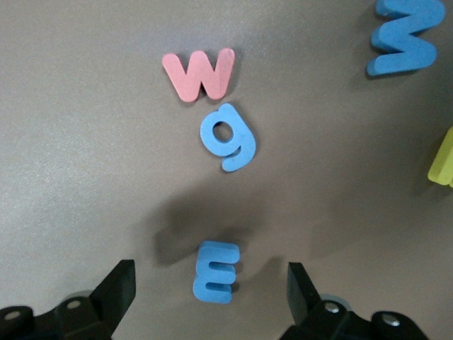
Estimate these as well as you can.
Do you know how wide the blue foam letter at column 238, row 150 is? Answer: 2.3 centimeters
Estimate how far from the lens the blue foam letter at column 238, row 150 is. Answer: 14.6 centimeters
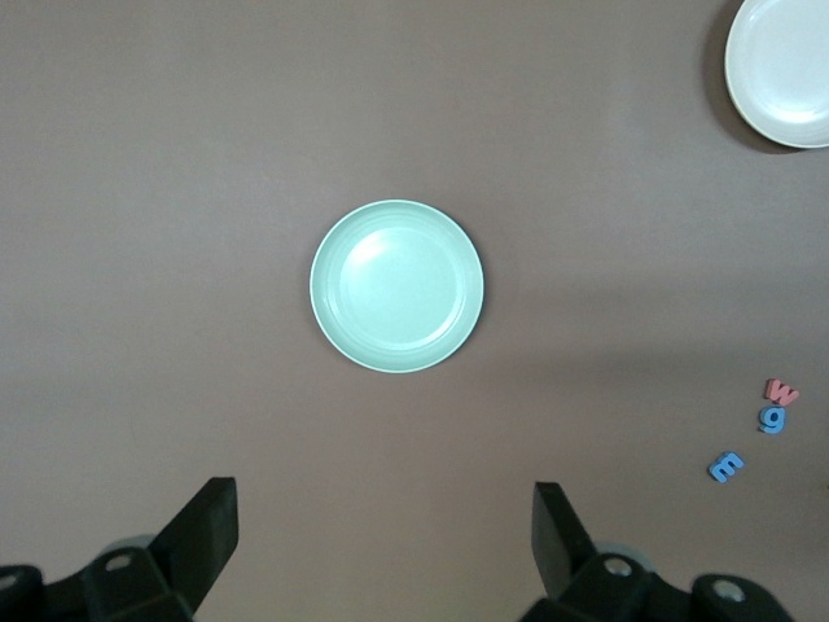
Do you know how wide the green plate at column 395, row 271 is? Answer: 19.9 centimeters
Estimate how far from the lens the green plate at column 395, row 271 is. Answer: 59.9 centimeters
